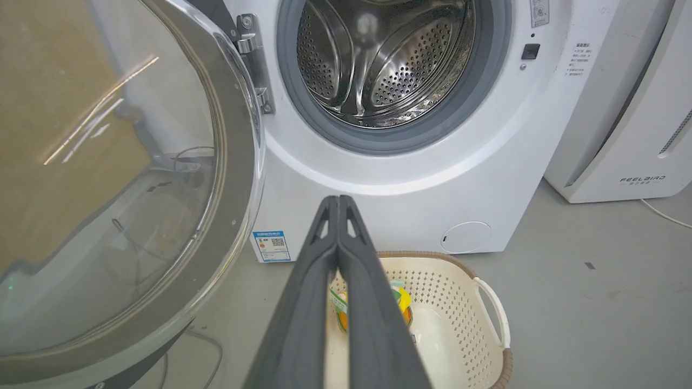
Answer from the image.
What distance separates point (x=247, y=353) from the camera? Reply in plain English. About 52.3cm.
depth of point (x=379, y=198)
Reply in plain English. Looks like 52.4cm.
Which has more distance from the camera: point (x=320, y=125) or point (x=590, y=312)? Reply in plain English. Probably point (x=590, y=312).
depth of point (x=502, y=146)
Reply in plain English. Roughly 45.3cm.
